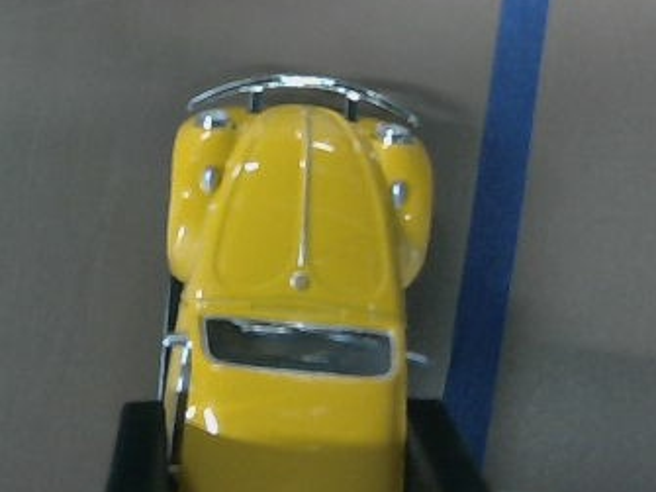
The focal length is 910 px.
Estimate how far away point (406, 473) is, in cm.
14.7
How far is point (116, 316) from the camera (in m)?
0.192
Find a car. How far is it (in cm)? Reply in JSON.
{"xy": [296, 312], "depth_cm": 14.4}
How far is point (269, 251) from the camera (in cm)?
14.8
